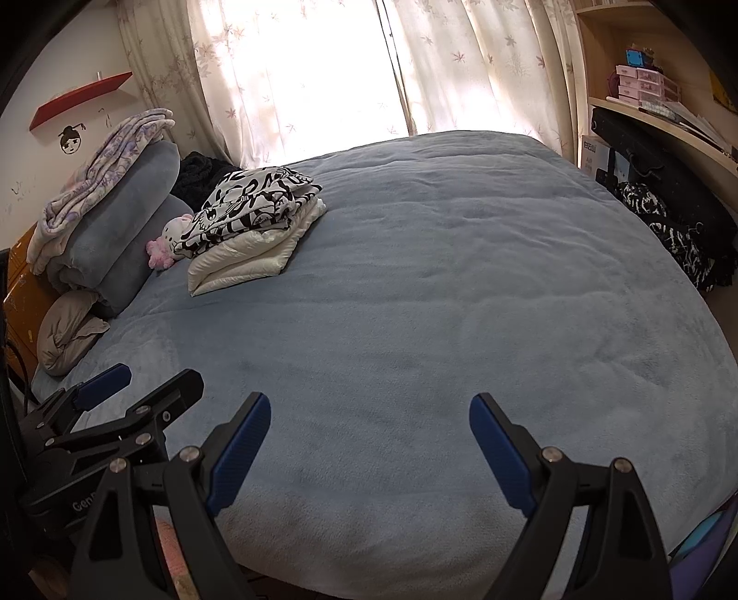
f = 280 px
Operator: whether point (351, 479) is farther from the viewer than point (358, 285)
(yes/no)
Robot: no
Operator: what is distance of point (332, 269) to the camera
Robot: about 19.5 inches
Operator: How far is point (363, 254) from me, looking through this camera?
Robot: about 20.0 inches
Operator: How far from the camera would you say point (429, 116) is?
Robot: about 42.5 inches
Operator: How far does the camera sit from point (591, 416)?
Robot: about 8.5 inches
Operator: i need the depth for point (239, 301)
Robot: about 19.7 inches
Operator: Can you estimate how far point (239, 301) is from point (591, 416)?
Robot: about 22.6 inches
